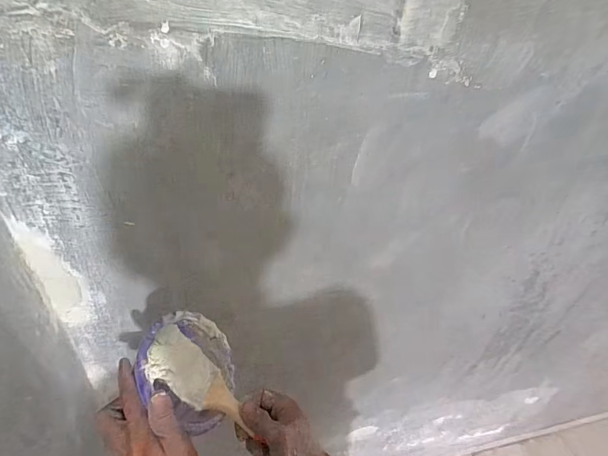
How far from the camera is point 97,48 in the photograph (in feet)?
0.984

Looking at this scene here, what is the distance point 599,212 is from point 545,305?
0.859 ft

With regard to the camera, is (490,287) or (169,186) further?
(490,287)

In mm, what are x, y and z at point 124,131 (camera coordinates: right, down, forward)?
(-174, -94, 347)

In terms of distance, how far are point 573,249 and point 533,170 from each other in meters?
0.262

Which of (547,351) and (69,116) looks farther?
(547,351)

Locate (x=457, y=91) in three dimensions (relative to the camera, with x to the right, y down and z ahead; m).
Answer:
(0.173, -0.155, 0.403)

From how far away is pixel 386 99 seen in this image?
1.274 ft

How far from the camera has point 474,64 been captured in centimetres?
38.7

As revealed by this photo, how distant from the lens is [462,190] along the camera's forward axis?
504 millimetres

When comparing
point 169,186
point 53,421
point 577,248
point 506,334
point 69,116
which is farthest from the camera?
point 506,334

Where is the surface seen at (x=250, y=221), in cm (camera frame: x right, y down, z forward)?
(-6.7, -0.8, 44.6)

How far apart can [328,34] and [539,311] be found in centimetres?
76.4

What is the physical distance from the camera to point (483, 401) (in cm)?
107.0

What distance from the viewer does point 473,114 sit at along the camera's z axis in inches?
16.83

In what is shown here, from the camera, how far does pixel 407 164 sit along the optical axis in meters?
0.448

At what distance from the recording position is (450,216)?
21.06 inches

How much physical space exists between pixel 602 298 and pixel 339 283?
0.684 meters

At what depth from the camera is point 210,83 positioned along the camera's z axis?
0.337m

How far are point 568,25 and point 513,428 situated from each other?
129.7cm

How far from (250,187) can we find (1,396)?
320 millimetres

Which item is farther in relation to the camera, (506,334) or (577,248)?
(506,334)

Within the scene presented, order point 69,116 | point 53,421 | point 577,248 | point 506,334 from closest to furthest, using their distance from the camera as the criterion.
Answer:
point 69,116, point 53,421, point 577,248, point 506,334
